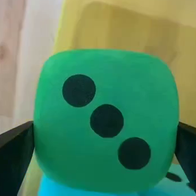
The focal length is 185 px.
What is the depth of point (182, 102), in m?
0.213
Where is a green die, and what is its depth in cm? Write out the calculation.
Location: (105, 119)
Edge pixels: (34, 115), (177, 125)
Span in pixels = √((177 - 34)² + (125 - 115)²) = 143 px
Physical span ≈ 7.4 cm
Distance from the camera = focal length × physical span / span in pixels = 185 × 7.4 / 143 = 9.6 cm
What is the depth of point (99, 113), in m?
0.094
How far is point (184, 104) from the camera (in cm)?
21.3
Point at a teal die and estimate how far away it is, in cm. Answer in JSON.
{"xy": [85, 153], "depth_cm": 9.4}
